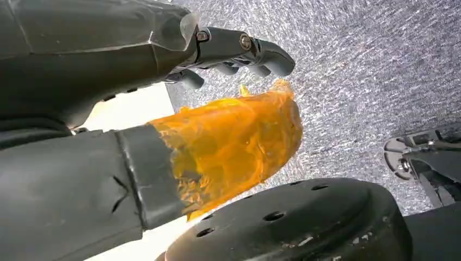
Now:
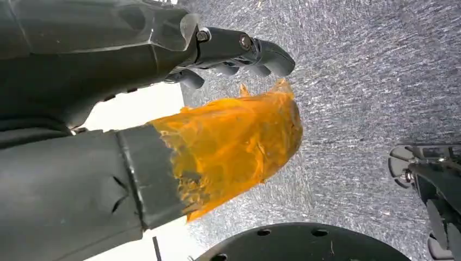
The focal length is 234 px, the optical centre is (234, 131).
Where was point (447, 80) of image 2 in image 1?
[417, 71]
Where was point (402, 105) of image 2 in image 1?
[384, 101]
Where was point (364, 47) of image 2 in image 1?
[338, 55]
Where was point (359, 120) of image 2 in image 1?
[349, 123]
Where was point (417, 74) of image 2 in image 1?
[390, 70]
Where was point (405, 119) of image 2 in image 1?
[390, 113]
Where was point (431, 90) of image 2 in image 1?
[406, 82]
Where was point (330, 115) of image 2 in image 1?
[322, 123]
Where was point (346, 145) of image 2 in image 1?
[342, 150]
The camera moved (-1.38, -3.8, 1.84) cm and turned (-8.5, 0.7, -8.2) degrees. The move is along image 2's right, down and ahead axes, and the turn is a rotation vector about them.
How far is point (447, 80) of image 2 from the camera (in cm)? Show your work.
Match in image 1: (417, 71)
Lens distortion: small
With the camera's turn undone = (417, 71) rotated by (8.5, -0.7, 8.2) degrees = (429, 61)
Parallax in y = 61 − 80 = -19 px
Pixels from centre = 61 − 131 = -70 px
Depth = (focal length × move down − pixels from centre × move ahead) ÷ parallax = (234 × (-3.8) − (-70) × 1.84) ÷ (-19) = (-889.2 − (-128.8)) ÷ (-19) = -760.4 ÷ (-19) = 40.0 cm
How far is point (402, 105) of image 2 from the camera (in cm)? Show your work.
Match in image 1: (384, 101)
Lens distortion: small
With the camera's turn undone = (384, 101) rotated by (8.5, -0.7, 8.2) degrees = (389, 87)
Parallax in y = 87 − 105 = -18 px
Pixels from centre = 87 − 131 = -44 px
Depth = (focal length × move down − pixels from centre × move ahead) ÷ parallax = (234 × (-3.8) − (-44) × 1.84) ÷ (-18) = (-889.2 − (-80.96)) ÷ (-18) = -808.24 ÷ (-18) = 44.9 cm
